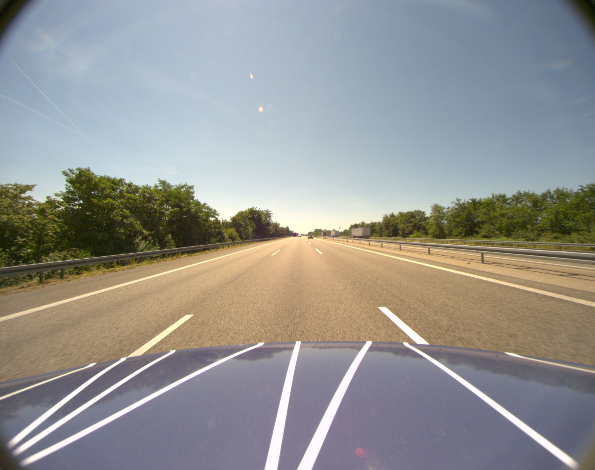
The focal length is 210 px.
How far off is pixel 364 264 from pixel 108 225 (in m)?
18.8

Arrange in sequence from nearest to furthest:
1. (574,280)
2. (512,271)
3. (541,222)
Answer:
(574,280), (512,271), (541,222)

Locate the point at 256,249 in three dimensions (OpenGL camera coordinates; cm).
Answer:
(-491, -142, -2432)

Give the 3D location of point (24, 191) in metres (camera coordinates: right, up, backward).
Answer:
(-15.06, 2.51, -11.48)

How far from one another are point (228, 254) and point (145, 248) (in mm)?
6431

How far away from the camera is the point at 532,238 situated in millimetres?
27008

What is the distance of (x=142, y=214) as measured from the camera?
2089cm

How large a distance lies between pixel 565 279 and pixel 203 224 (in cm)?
3208

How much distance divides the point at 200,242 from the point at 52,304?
2523 centimetres

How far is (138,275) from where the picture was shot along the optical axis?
9.57m

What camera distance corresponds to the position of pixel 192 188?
27.4m

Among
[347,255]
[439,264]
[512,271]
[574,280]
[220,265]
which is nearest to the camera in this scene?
[574,280]

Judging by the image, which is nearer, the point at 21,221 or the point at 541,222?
the point at 21,221

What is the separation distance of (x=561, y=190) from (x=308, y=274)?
4041 cm

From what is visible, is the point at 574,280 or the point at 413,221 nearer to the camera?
the point at 574,280

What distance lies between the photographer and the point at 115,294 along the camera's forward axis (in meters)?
6.42

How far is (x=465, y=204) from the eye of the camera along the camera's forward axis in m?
40.8

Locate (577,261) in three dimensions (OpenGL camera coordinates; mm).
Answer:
(8007, -707, -5998)

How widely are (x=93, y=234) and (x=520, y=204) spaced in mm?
53214

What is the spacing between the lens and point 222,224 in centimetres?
3632

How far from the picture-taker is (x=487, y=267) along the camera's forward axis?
30.2 ft

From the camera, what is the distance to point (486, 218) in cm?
3495

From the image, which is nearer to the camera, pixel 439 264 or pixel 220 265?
pixel 439 264
